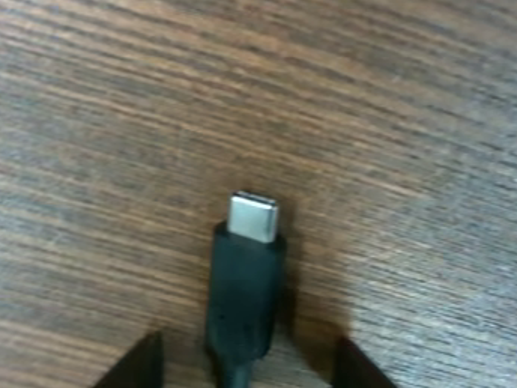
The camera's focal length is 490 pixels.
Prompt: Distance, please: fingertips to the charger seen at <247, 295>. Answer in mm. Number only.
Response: 20

